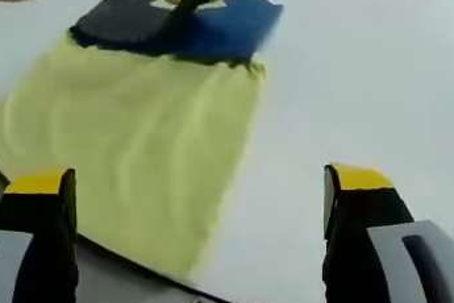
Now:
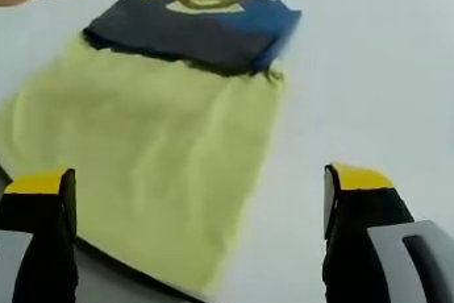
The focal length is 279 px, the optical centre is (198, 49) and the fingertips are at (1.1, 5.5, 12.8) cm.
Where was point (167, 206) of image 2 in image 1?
[152, 196]
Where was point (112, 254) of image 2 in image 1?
[97, 241]
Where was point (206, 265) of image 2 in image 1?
[189, 251]
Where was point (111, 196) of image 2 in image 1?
[99, 188]
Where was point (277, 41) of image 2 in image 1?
[258, 35]
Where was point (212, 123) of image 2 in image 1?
[195, 116]
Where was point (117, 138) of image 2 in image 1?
[104, 134]
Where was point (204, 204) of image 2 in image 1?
[188, 194]
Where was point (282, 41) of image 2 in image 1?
[263, 34]
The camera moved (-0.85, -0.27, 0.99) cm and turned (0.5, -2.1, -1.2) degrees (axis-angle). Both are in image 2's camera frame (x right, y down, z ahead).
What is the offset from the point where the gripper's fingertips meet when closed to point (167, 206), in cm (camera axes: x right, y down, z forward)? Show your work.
In image 1: (152, 196)
Lens distortion: too large to triangulate
Depth by eye: about 21.0 cm
Right of the camera: about -2.6 cm
Down from the camera: about 13.3 cm
From the fingertips = (right, down, depth) - fingertips = (-2.6, 13.3, 21.0) - (1.1, 5.5, 12.8) = (-3.7, 7.8, 8.2) cm
Between the fingers? no
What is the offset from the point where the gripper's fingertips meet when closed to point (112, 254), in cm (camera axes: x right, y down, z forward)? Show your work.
In image 1: (97, 241)
Lens distortion: too large to triangulate
Depth by eye: about 17.4 cm
Right of the camera: about -7.0 cm
Down from the camera: about 16.7 cm
From the fingertips = (right, down, depth) - fingertips = (-7.0, 16.7, 17.4) - (1.1, 5.5, 12.8) = (-8.1, 11.2, 4.6) cm
Between the fingers? no
